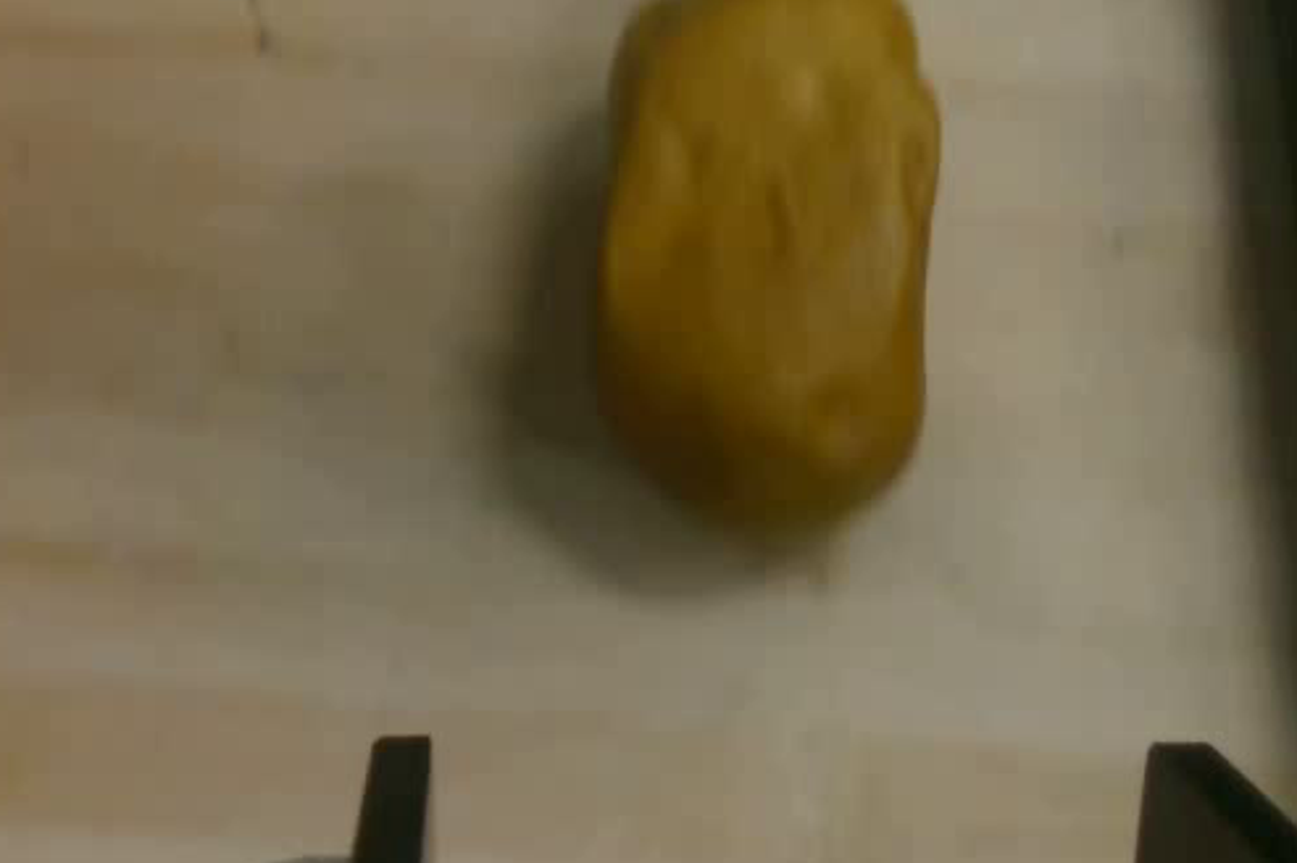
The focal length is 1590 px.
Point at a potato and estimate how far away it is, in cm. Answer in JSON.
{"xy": [772, 103], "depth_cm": 23.8}
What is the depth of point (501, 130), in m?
0.289
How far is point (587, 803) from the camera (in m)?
0.273
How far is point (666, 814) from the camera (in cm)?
27.2
